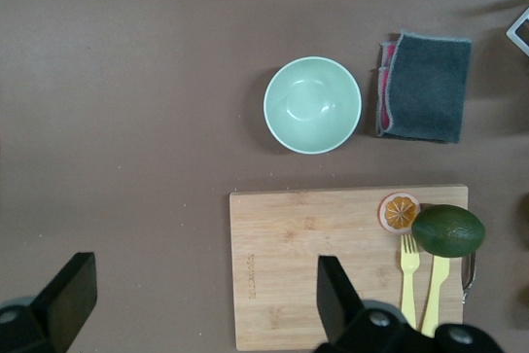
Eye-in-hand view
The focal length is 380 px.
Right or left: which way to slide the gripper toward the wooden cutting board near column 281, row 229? right
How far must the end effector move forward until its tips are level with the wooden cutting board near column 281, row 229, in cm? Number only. 34.8
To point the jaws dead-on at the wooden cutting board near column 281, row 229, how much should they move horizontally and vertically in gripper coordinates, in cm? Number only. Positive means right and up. 7.9, -12.5
